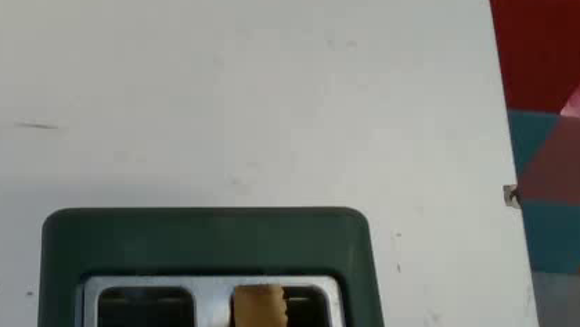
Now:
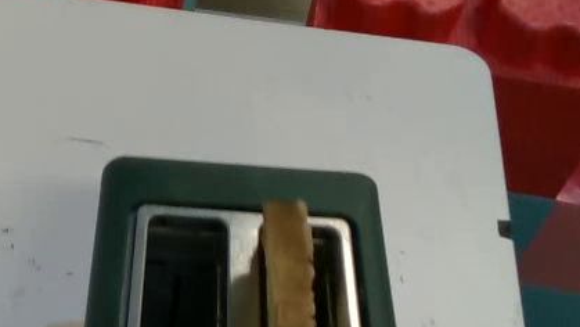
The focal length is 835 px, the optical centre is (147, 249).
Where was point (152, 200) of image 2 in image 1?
[103, 269]
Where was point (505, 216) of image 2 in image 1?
[512, 180]
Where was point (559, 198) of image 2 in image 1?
[564, 113]
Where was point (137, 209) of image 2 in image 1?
[85, 283]
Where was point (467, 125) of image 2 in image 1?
[466, 70]
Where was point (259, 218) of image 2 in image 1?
[229, 289]
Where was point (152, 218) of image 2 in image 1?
[103, 292]
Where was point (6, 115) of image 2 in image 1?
out of view
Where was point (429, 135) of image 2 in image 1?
[424, 86]
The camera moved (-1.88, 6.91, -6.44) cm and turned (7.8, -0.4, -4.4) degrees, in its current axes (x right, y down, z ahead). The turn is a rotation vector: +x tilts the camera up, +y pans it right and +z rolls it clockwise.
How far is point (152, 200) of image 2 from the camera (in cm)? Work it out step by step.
Match in image 1: (103, 269)
Lens distortion: small
Corrected for the turn = (103, 269) rotated by (-7.8, 0.4, 4.4) degrees = (103, 380)
Parallax in y = 380 - 200 = 180 px
Pixels from centre = 380 - 249 = 131 px
Depth = (focal length * move down - pixels from centre * move ahead) / parallax = (835 * 6.91 - 131 * (-6.44)) / 180 = (5769.85 - (-843.64)) / 180 = 6613.49 / 180 = 36.7 cm
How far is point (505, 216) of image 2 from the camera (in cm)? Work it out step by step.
Match in image 1: (512, 180)
Lens distortion: small
Corrected for the turn = (512, 180) rotated by (-7.8, 0.4, 4.4) degrees = (519, 322)
Parallax in y = 322 - 216 = 106 px
Pixels from centre = 322 - 249 = 73 px
Depth = (focal length * move down - pixels from centre * move ahead) / parallax = (835 * 6.91 - 73 * (-6.44)) / 106 = (5769.85 - (-470.12)) / 106 = 6239.97 / 106 = 58.9 cm
